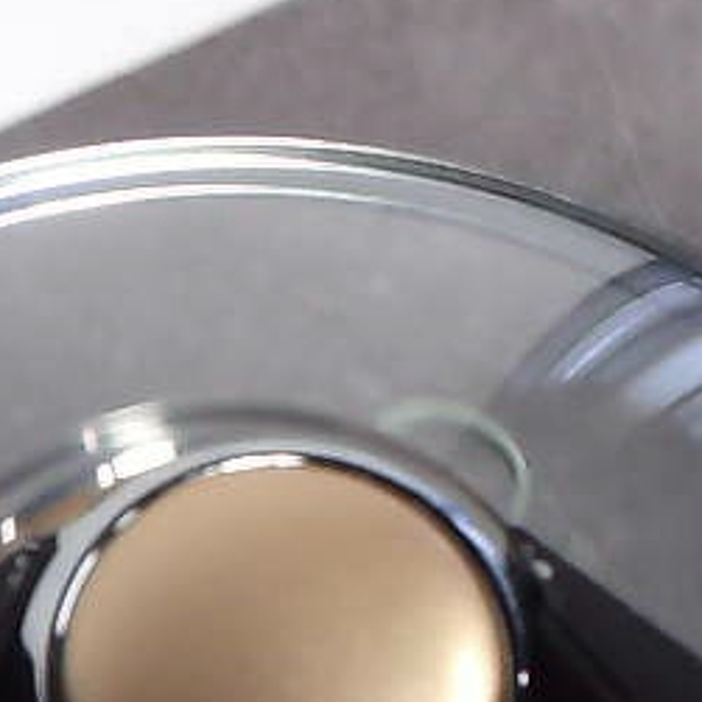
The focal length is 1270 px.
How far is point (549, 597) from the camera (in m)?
0.113
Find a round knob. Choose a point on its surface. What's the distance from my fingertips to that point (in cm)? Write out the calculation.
Where the fingertips would meet: pixel (277, 573), depth ≈ 13.3 cm
Round knob: pixel (286, 653), depth ≈ 9.9 cm
Forward = object depth - fingertip depth = 9.9 - 13.3 = -3.4 cm
Right of the fingertips ≈ 0.1 cm
Down from the fingertips ≈ -0.1 cm
Distance = √(forward² + right² + down²) = √((-3.4)² + 0.1² + (-0.1)²) = 3.4 cm
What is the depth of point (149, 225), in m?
0.202
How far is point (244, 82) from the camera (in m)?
0.881
